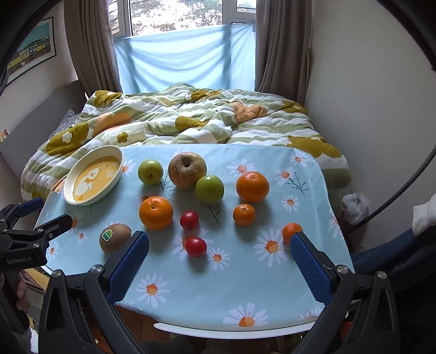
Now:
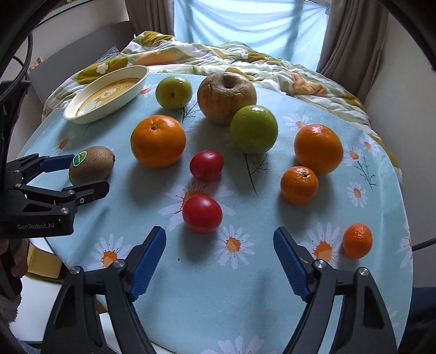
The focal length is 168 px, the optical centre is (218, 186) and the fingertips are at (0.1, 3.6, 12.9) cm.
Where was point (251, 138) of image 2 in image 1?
[209, 197]
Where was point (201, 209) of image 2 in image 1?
[195, 245]
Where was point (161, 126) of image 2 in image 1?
[157, 205]
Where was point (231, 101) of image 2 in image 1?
[191, 176]
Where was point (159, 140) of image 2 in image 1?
[159, 214]
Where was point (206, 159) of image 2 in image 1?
[188, 217]
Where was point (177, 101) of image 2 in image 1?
[155, 179]
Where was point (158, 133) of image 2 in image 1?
[157, 210]
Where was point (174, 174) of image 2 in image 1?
[172, 230]
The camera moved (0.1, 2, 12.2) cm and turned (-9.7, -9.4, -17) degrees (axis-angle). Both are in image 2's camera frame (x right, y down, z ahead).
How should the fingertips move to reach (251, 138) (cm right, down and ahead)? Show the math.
In image 1: (209, 197)
Lens distortion: too large to triangulate
Estimated depth ≈ 15.3 cm
Right of the camera ≈ 3.1 cm
Down from the camera ≈ -4.6 cm
From the fingertips = (right, down, depth) - fingertips = (3.1, -4.6, 15.3) - (0.1, 3.6, 12.9) = (3.0, -8.2, 2.4) cm
Is that point where the fingertips would close? no
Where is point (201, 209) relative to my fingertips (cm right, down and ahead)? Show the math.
In image 1: (195, 245)
Lens distortion: too large to triangulate
Estimated depth ≈ 12.5 cm
Right of the camera = (x - centre x) × depth / focal length = (201 - 218) × 12.5 / 168 = -1.3 cm
Down from the camera = (y - centre y) × depth / focal length = (209 - 186) × 12.5 / 168 = 1.7 cm
From the fingertips = (right, down, depth) - fingertips = (-1.3, 1.7, 12.5) - (0.1, 3.6, 12.9) = (-1.4, -1.9, -0.4) cm
Is that point where the fingertips would close? no
